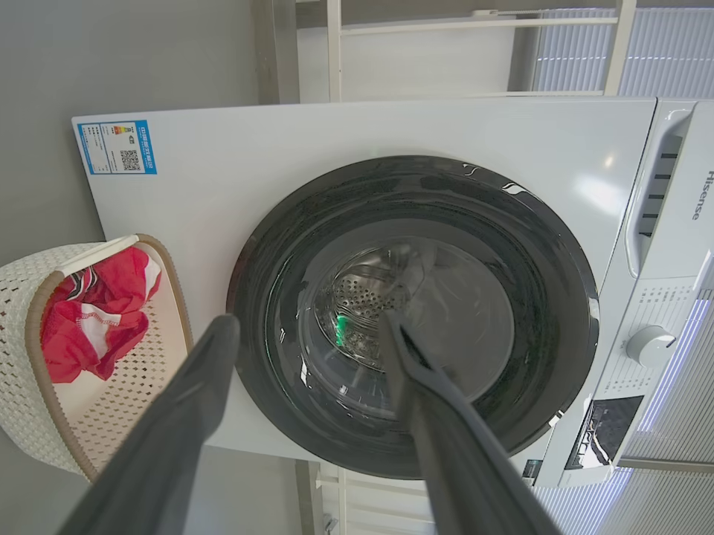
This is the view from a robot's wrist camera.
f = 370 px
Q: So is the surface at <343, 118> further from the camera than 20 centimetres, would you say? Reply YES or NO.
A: YES
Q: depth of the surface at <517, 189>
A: I'd estimate 37.7 centimetres.
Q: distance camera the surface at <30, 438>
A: About 34.7 centimetres from the camera.
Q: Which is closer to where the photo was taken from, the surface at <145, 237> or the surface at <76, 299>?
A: The surface at <76, 299> is the nearer one.
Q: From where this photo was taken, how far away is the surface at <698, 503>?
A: The camera is 161.9 centimetres from the surface at <698, 503>.
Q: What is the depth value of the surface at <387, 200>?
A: About 40.7 centimetres.
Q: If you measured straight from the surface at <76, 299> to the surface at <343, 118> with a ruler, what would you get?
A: Around 33.8 centimetres, point to point.
